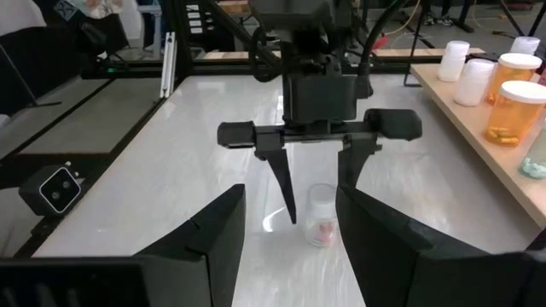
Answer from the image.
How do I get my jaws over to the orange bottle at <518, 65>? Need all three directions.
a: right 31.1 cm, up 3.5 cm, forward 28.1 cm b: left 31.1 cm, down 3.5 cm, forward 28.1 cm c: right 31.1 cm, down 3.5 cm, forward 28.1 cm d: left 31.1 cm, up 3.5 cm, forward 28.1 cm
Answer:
a
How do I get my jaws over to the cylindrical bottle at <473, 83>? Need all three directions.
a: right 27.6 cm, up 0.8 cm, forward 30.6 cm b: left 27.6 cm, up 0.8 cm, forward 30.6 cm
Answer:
a
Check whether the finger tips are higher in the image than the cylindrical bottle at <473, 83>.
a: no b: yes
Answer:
a
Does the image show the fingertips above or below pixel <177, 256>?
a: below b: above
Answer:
b
